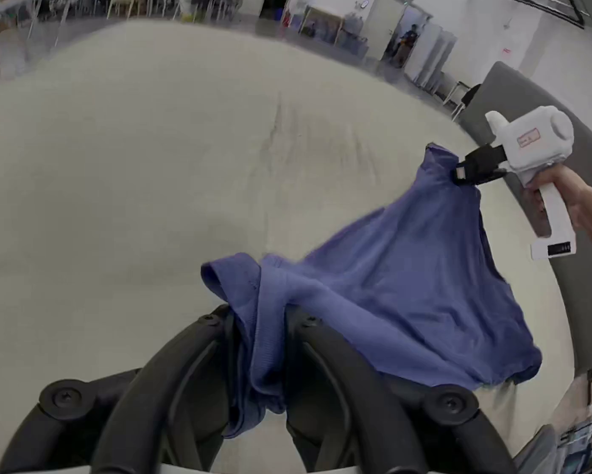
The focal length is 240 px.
Quick one: the spot at <371, 24> or the spot at <459, 134>, which is farther out from the camera? Reply in plain English.
Answer: Of the spot at <459, 134> and the spot at <371, 24>, the more distant from the viewpoint is the spot at <371, 24>.
Quick one: the spot at <159, 74> or the spot at <165, 3>, which is farther out from the camera? Reply in plain English.
Answer: Of the spot at <165, 3> and the spot at <159, 74>, the more distant from the viewpoint is the spot at <165, 3>.
Quick one: the spot at <233, 23> or the spot at <252, 17>, which is farther out from the camera? Reply in plain English.
Answer: Of the spot at <252, 17> and the spot at <233, 23>, the more distant from the viewpoint is the spot at <252, 17>.
What's the range from the camera to the spot at <342, 98>? Give it in feet. Reply in plain English.
Answer: In this image, the depth of the spot at <342, 98> is roughly 2.0 feet.
